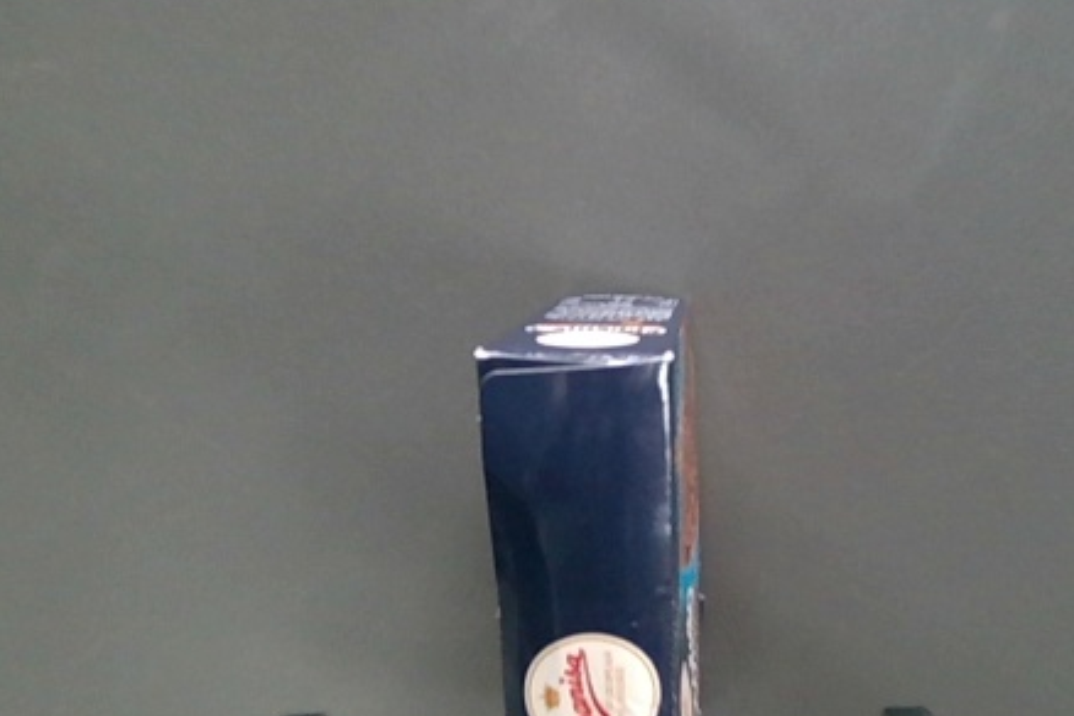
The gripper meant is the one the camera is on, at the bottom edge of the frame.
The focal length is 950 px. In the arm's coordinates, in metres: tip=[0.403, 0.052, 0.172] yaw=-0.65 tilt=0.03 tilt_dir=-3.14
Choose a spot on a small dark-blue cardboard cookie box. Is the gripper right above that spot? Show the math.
Small dark-blue cardboard cookie box: pixel (594, 631)
Spot straight below the gripper: (611, 642)
Offset right in the image: about -0.003 m
Offset up in the image: about 0.002 m
Image right, in the arm's axes = (cos(yaw), sin(yaw)) = (cos(-0.65), sin(-0.65)) = (0.796, -0.605)
Image up, in the arm's axes = (-sin(yaw), cos(yaw)) = (0.605, 0.796)
Move = offset right * image right + offset up * image up = -0.003 * (0.796, -0.605) + 0.002 * (0.605, 0.796) = (-0.001, 0.003) m
New position = tip + move = (0.403, 0.052) + (-0.001, 0.003) = (0.402, 0.055) m
Length of the move = sqrt((-0.001)^2 + 0.003^2) = 0.003 m
Lined up (within 0.02 m)? 0.003 < 0.02, so yes
